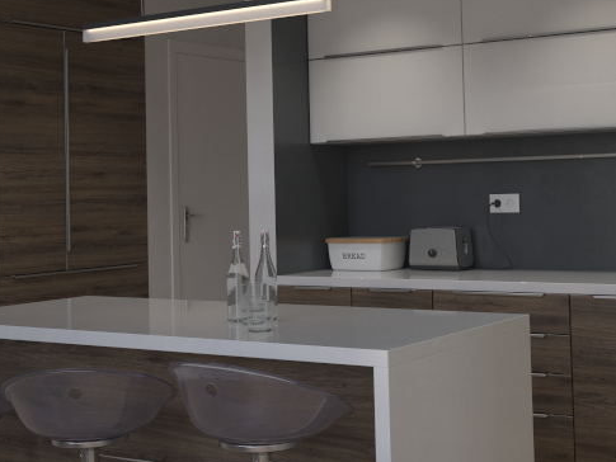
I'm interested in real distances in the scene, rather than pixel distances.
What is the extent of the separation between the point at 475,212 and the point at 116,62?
223 centimetres

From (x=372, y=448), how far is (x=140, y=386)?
0.64 metres

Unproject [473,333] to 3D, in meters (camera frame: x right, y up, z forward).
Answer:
(0.44, -0.27, 3.03)

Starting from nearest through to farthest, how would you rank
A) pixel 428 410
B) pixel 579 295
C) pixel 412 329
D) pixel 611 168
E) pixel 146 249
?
pixel 428 410 → pixel 412 329 → pixel 579 295 → pixel 611 168 → pixel 146 249

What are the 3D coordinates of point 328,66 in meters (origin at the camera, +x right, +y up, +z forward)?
(0.10, 0.77, 5.25)

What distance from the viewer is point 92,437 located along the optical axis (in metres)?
3.06

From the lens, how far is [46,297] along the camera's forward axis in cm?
580

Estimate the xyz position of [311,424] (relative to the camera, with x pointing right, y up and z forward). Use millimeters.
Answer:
(11, -454, 2706)

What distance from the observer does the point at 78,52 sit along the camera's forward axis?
5.94 meters

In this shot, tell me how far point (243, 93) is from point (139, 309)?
3.43 meters

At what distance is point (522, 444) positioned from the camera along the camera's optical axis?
129 inches

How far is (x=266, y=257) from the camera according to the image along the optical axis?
3349 mm

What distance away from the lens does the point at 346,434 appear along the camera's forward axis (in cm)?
300

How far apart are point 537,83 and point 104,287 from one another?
269 centimetres

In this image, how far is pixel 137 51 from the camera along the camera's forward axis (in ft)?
20.7

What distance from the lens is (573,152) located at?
16.1 feet

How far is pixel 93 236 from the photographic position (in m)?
6.05

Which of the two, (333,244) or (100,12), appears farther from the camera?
(100,12)

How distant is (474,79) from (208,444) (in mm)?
2218

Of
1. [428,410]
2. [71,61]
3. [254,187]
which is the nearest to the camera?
[428,410]

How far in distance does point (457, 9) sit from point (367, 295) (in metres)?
1.30

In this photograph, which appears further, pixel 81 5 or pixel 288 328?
pixel 81 5

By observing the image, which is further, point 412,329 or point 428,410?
point 412,329
